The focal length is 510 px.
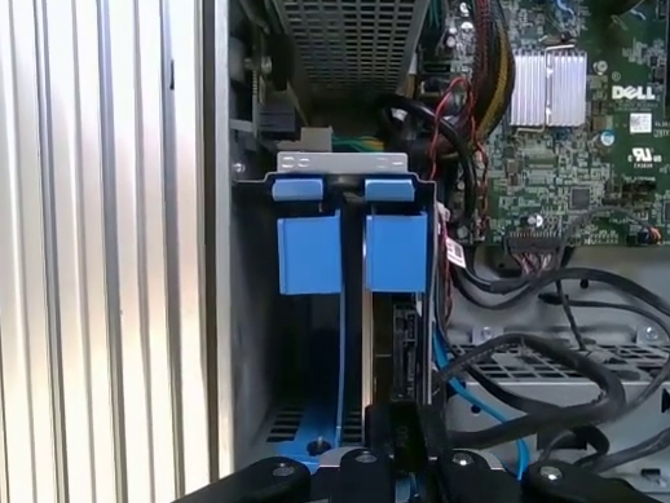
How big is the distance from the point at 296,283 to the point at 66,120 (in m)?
0.25

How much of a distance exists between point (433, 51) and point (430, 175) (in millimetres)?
94

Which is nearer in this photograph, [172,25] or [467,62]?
[467,62]

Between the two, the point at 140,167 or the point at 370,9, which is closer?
the point at 370,9

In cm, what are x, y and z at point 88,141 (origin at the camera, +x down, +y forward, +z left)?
(-7.0, 33.7, 15.7)

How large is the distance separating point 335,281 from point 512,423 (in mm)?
91

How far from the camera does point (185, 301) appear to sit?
33.8cm

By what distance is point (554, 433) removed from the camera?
225 mm

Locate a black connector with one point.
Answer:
[401,424]

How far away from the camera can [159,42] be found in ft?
1.11

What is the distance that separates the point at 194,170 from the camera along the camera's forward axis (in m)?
0.34

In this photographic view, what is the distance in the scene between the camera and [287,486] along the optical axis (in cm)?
9.9

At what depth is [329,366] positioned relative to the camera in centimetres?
30.5

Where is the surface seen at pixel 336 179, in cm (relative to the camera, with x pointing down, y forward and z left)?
(-2.5, 17.6, -0.1)

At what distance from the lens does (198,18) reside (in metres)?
0.34

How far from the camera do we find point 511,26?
302 mm

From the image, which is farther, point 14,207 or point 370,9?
point 14,207

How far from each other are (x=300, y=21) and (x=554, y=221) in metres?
0.20
